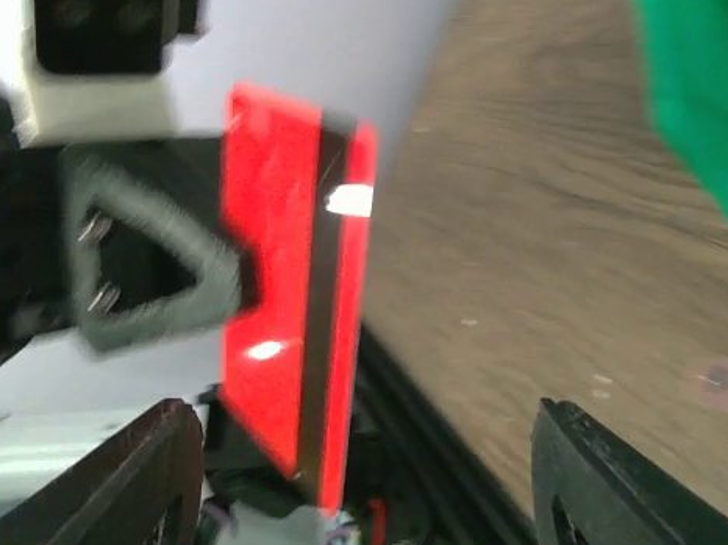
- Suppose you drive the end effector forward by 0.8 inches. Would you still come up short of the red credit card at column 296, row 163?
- Yep
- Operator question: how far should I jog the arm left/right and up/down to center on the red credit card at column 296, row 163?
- Left by 0.6 inches and up by 1.2 inches
